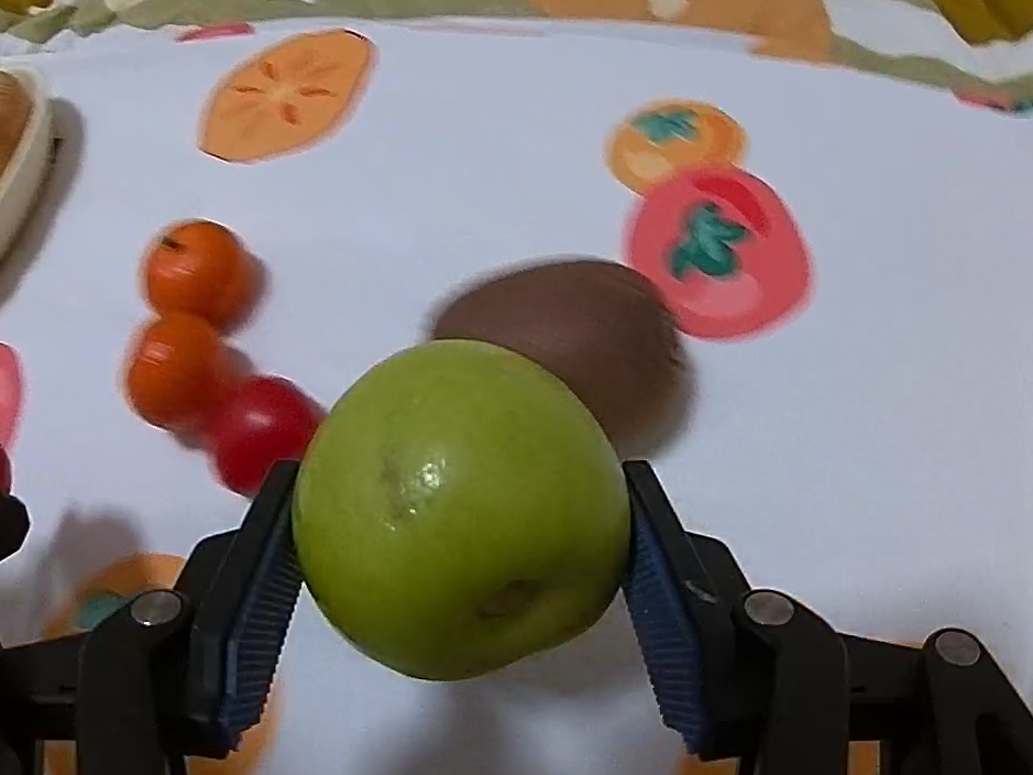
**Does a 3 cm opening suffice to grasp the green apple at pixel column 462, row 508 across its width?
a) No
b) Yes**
a)

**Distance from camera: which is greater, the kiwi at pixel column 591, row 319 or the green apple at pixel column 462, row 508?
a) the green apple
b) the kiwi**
b)

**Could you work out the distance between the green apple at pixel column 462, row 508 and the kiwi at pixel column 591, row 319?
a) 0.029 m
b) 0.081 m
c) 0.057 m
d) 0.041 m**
b)

